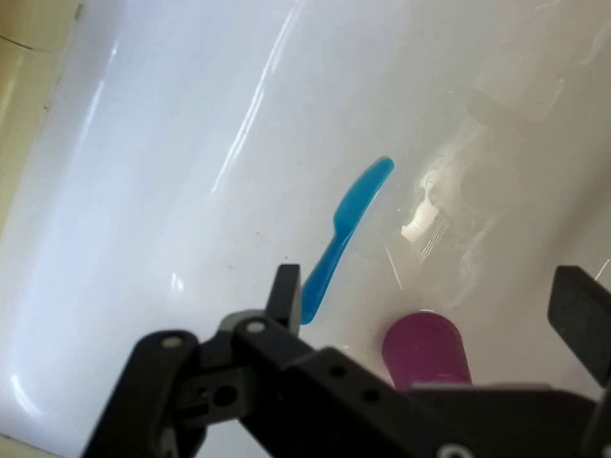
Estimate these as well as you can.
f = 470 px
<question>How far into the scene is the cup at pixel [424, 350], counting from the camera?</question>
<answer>Around 37.7cm</answer>
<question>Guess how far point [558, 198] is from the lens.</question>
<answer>Around 39.2cm</answer>
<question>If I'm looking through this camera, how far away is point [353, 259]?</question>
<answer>Around 41.3cm</answer>
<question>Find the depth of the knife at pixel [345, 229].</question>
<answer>Around 40.6cm</answer>
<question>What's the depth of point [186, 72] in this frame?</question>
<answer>Around 34.6cm</answer>
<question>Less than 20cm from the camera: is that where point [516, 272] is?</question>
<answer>No</answer>
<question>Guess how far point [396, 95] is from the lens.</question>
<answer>Around 37.8cm</answer>
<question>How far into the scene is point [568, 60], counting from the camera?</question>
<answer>Around 36.9cm</answer>
